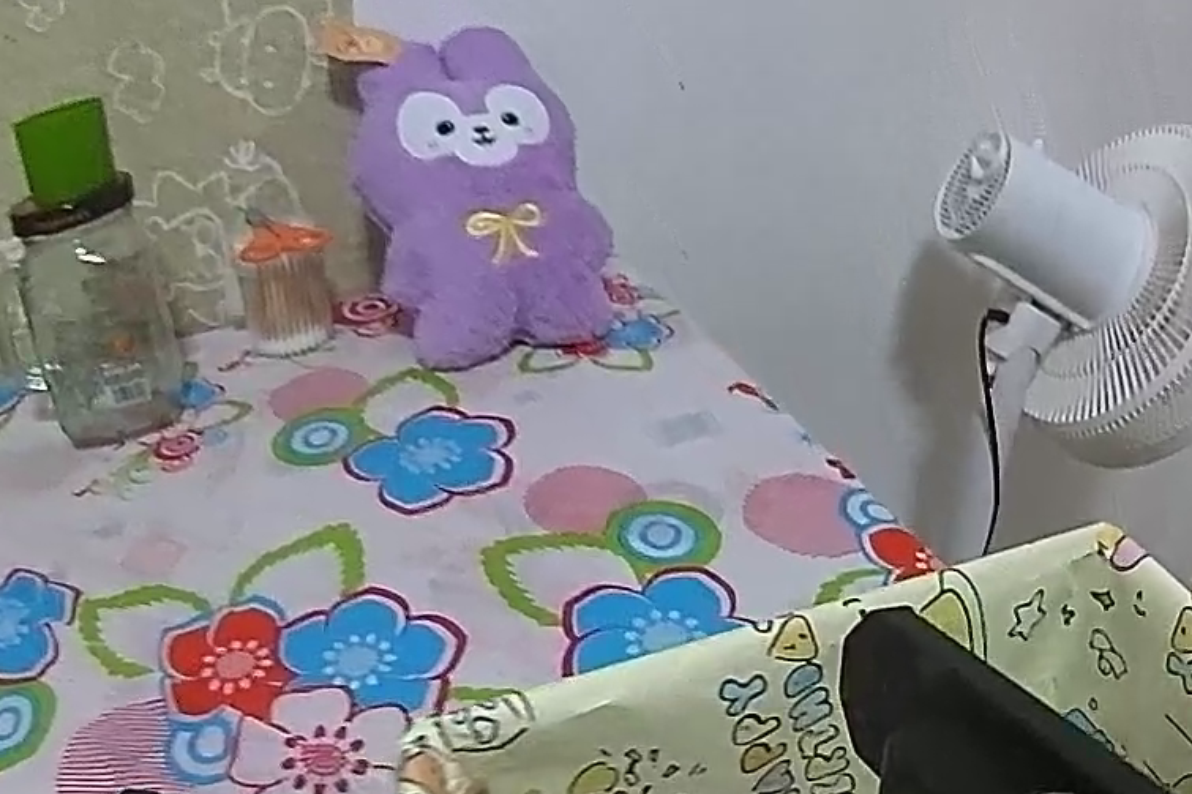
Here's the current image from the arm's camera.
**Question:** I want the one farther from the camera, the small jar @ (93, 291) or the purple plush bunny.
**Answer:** purple plush bunny

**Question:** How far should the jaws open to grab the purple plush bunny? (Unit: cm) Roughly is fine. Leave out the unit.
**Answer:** 12

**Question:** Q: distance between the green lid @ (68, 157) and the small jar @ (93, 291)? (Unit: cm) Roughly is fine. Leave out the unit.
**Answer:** 7

